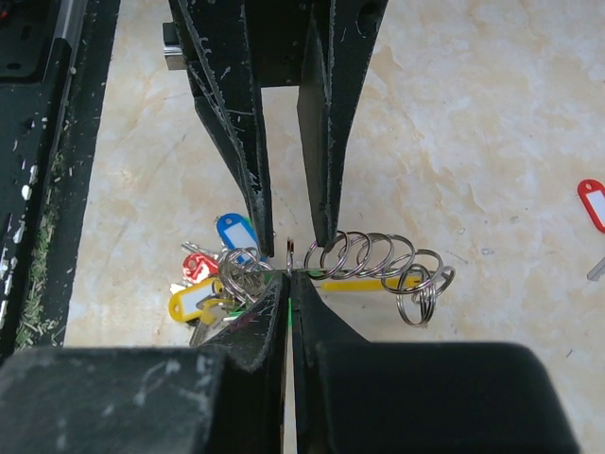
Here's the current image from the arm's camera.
**Question:** Given that the red-tagged key seen at (200, 267) won't move, must the silver key seen at (597, 271) go left or right to reach it?
**Answer:** left

**Question:** Moving forward 200 mm, would the gripper's fingertips go farther than the silver key seen at (597, 271)?
**Answer:** yes

